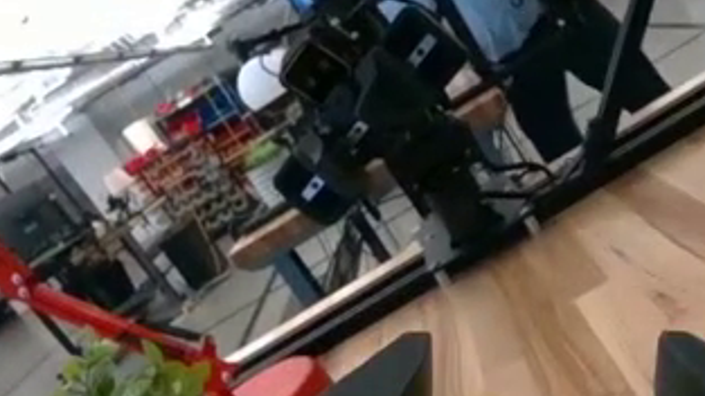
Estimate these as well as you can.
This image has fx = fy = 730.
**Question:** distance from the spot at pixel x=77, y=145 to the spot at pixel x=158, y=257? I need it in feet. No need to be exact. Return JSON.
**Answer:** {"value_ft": 3}

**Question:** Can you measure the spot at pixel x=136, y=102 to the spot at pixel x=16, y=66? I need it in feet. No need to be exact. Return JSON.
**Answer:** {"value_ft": 2}

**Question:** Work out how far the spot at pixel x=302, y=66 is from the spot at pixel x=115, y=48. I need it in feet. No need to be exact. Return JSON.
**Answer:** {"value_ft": 14}

